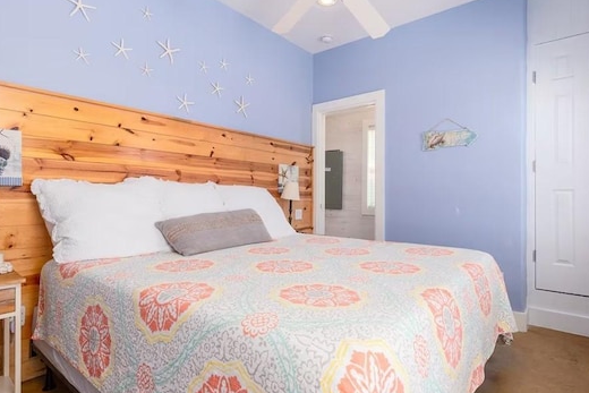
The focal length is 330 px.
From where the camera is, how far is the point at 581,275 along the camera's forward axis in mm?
2348

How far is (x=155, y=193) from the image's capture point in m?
2.08

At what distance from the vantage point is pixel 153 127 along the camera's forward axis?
2382 mm

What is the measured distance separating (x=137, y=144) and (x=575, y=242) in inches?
127

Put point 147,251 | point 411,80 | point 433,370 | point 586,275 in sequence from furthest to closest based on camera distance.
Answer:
point 411,80 → point 586,275 → point 147,251 → point 433,370

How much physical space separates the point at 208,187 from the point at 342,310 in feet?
5.50

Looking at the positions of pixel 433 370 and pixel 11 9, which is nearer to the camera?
pixel 433 370

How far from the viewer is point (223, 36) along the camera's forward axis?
284cm

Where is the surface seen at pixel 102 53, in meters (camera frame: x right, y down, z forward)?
(-1.19, -0.89, 2.14)

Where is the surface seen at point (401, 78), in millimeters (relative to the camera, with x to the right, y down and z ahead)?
(1014, -1114, 3082)

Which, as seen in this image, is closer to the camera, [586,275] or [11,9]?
[11,9]

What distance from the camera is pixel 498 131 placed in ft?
8.33

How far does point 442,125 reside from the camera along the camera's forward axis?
2834mm

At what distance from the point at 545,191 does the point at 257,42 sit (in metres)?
2.76

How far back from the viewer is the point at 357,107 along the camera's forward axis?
3411mm

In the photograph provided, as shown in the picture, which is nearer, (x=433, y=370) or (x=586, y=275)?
(x=433, y=370)

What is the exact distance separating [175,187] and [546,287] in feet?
9.31

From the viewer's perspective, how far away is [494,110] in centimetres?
256

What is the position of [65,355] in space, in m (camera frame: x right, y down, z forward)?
(-0.99, 0.69, 1.52)

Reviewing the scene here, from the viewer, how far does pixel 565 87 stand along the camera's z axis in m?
2.40

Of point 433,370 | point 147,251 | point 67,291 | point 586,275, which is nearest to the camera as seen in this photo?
point 433,370

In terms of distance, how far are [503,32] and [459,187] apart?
1.26m

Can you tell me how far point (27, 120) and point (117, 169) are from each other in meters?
0.50
